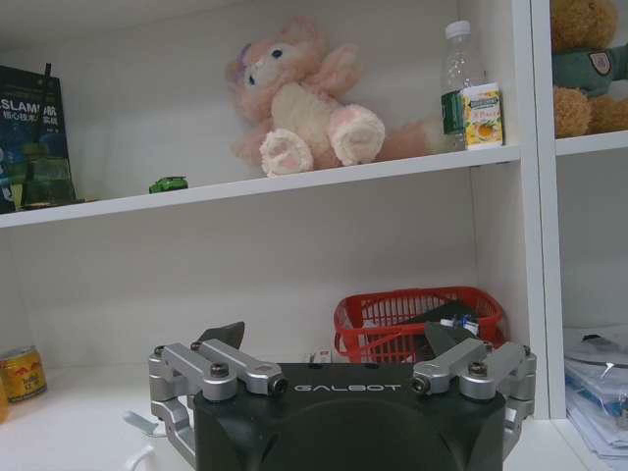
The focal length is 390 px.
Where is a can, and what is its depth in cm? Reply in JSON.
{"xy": [22, 373], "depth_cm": 70.8}
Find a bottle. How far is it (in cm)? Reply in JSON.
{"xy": [458, 79], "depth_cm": 52.8}
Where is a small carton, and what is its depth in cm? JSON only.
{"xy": [483, 115], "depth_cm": 48.3}
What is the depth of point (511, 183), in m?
0.48
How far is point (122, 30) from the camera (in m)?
0.72
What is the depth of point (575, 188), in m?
0.66
